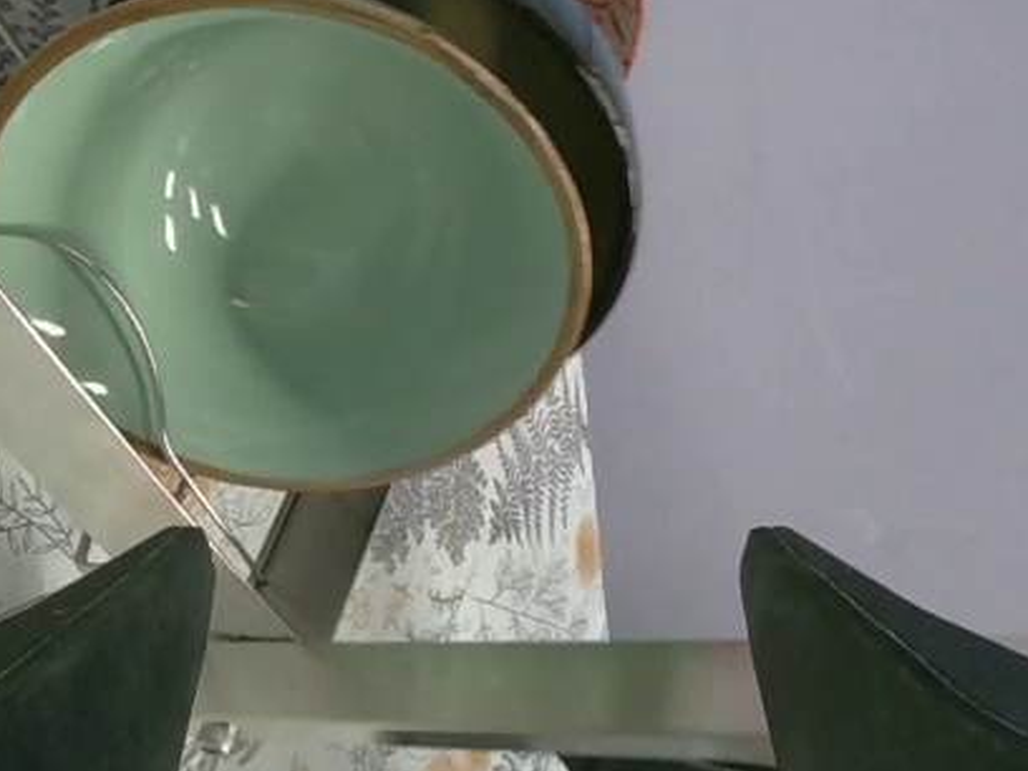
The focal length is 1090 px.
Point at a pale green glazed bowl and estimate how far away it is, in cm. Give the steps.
Pixel: (308, 185)
Edge pixels: (118, 6), (484, 439)
Size in pixels = √((484 - 118)² + (439 - 6)²) = 567 px
Physical size ≈ 11.6 cm
Distance from the camera = focal length · physical size / size in pixels = 1090 · 11.6 / 567 = 22.3 cm
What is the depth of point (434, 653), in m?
0.22
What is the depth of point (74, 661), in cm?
9.7
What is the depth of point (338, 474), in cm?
25.1
